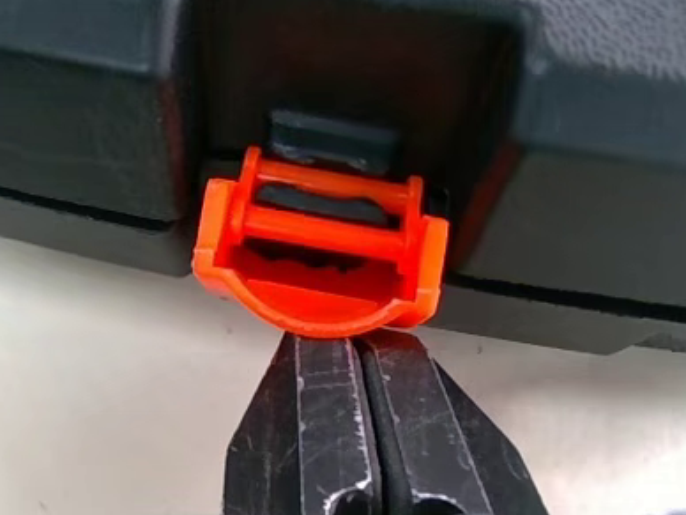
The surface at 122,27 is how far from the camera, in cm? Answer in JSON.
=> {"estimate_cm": 6.4}
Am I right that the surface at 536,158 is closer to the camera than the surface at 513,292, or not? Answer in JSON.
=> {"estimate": true}
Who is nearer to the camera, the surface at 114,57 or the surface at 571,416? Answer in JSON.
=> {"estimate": "surface at 114,57"}
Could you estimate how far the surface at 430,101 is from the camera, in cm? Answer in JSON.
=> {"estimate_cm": 7.6}
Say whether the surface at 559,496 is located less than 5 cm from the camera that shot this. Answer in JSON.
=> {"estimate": false}
